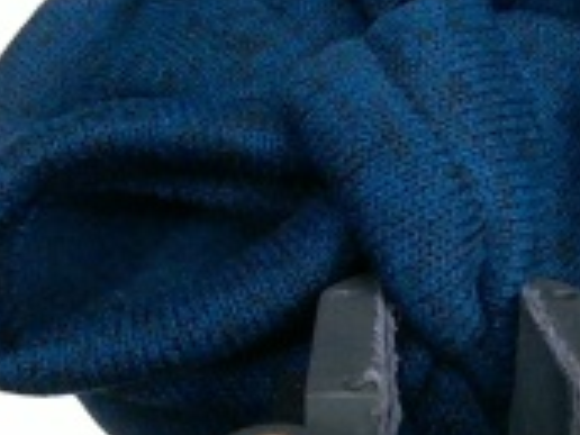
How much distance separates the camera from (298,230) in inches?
4.13

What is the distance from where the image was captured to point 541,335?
8.6cm

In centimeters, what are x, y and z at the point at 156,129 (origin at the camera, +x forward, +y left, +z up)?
(10.3, 1.7, 1.1)

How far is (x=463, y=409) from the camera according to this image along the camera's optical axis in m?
0.101

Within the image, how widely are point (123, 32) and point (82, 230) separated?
0.041 m

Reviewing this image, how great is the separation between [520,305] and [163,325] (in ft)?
0.159

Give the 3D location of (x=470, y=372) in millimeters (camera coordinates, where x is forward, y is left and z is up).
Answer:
(99, -25, -22)

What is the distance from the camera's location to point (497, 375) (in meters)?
0.100

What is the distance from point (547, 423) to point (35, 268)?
2.95 inches

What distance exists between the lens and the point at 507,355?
99mm

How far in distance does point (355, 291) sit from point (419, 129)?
0.076 ft

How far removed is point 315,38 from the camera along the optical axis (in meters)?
0.130

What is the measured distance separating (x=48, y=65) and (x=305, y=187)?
0.172ft

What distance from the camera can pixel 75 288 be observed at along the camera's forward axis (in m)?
0.114

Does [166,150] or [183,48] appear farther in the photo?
[183,48]

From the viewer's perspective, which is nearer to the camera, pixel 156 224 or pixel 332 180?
pixel 332 180

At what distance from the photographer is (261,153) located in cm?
10.5

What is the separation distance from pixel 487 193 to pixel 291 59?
44 millimetres

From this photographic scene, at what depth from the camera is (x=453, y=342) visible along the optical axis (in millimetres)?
95

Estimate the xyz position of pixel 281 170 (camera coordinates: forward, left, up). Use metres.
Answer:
(0.109, 0.001, 0.007)

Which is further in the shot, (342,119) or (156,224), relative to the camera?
(156,224)
